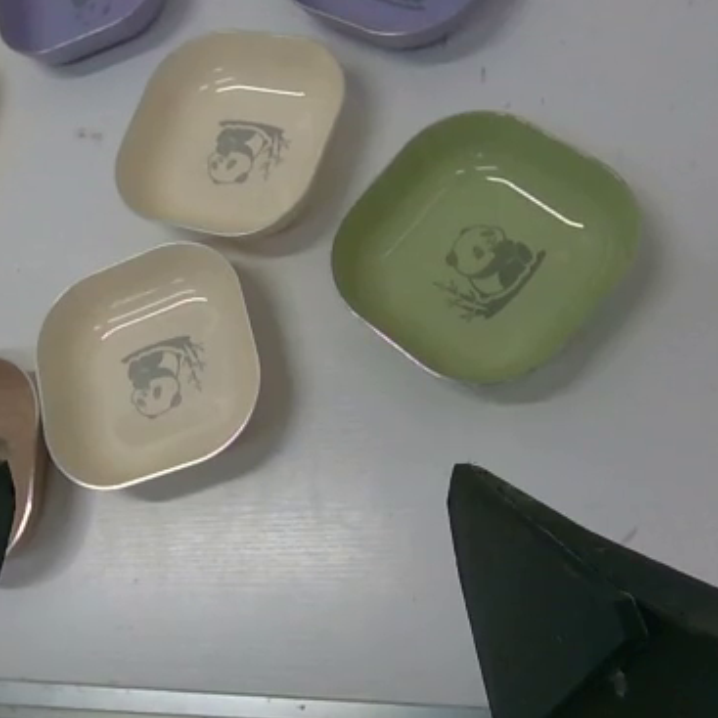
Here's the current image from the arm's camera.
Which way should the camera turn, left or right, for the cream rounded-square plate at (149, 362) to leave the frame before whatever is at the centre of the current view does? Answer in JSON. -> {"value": "right"}
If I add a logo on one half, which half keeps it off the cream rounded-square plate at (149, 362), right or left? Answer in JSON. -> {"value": "right"}
